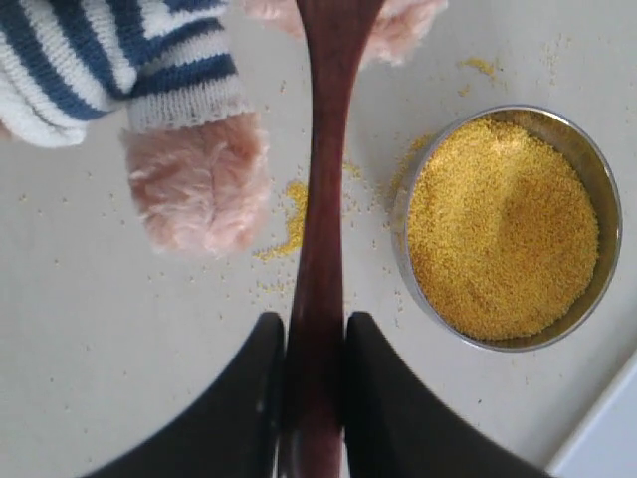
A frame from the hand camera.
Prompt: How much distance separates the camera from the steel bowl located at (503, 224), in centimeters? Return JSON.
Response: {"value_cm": 31.9}

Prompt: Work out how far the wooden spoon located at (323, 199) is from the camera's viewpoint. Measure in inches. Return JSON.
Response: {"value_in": 4.2}

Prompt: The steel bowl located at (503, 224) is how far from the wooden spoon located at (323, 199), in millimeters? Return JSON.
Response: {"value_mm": 245}

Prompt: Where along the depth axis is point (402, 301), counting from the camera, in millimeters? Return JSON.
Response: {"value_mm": 340}

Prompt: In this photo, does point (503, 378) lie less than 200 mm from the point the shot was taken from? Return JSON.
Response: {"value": false}

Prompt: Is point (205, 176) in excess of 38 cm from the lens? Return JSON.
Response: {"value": false}

